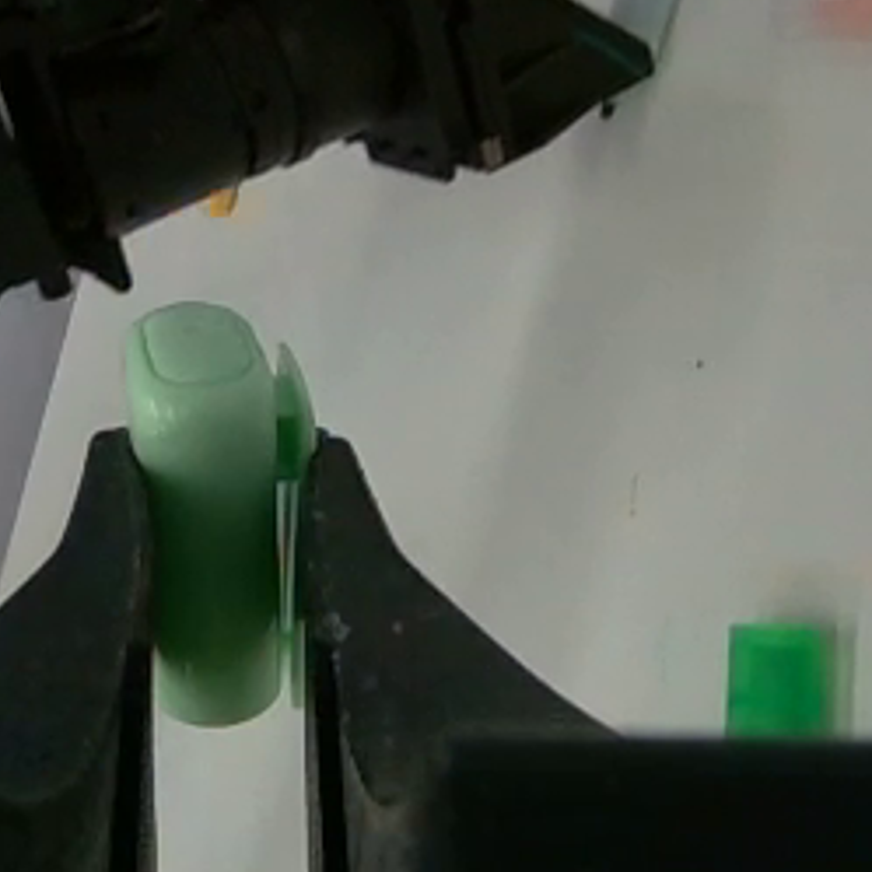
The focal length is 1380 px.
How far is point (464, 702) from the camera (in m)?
0.080
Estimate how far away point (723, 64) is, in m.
0.453
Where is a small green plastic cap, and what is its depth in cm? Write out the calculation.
Location: (782, 667)
Edges: (730, 679), (842, 679)
Size in pixels = 842 - 730 = 112 px
Physical size ≈ 2.8 cm
Depth = focal length * physical size / size in pixels = 1380 * 2.8 / 112 = 34.5 cm
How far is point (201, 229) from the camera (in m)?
0.765
